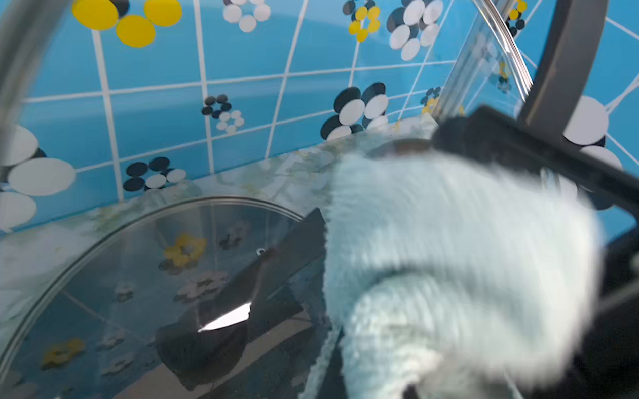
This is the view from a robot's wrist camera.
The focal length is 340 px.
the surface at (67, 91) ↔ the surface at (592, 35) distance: 0.456 meters.
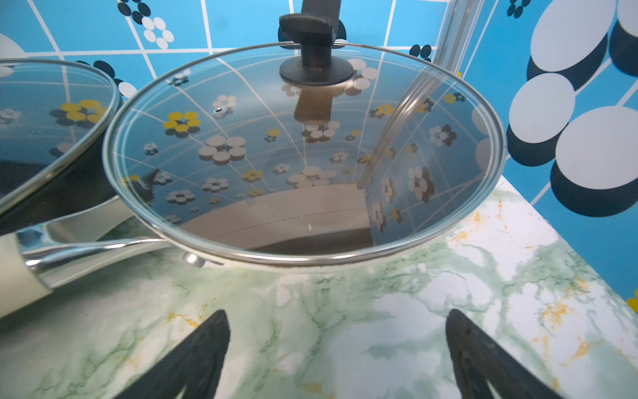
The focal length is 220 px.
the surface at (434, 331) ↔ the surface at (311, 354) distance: 0.092 meters.
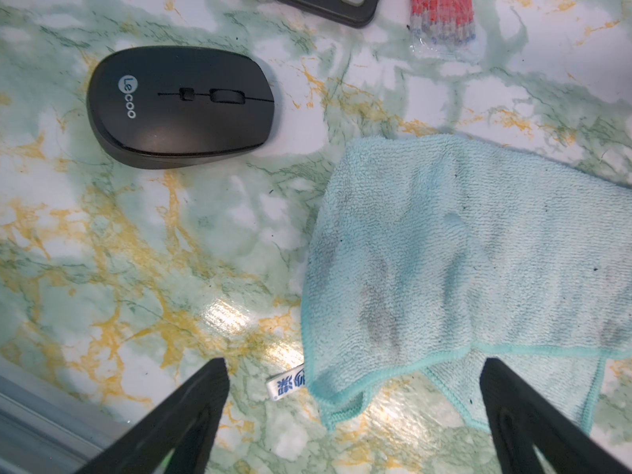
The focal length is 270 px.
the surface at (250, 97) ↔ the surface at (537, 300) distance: 0.223 meters.
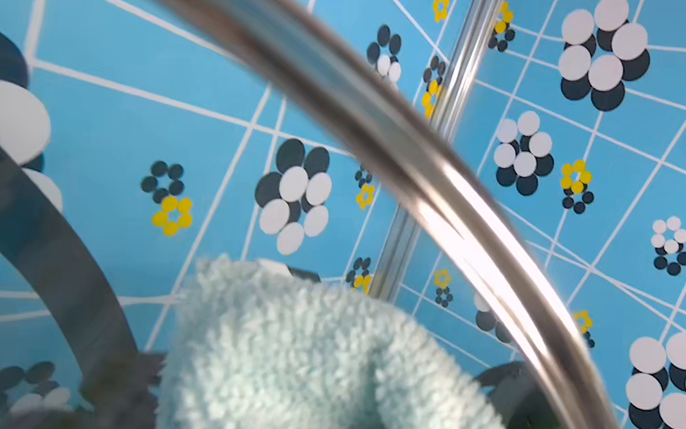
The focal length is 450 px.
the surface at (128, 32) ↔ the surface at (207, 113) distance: 0.091 meters.
